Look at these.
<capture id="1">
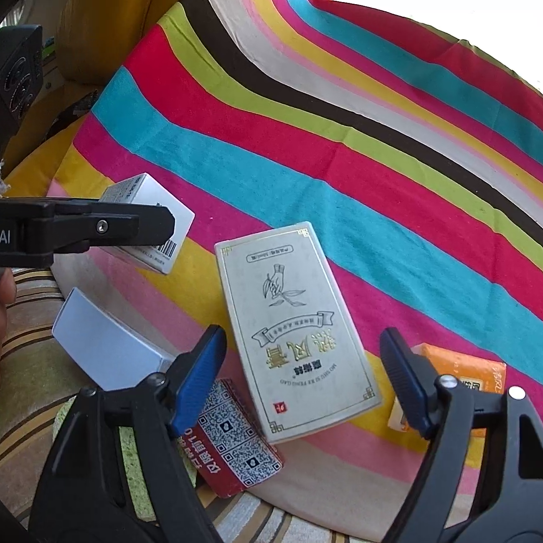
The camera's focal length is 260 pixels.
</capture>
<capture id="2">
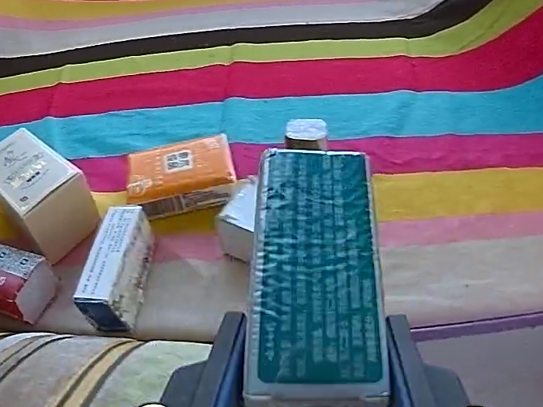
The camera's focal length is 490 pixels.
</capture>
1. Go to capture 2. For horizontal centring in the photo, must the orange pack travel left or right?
right
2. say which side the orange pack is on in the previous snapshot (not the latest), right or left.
right
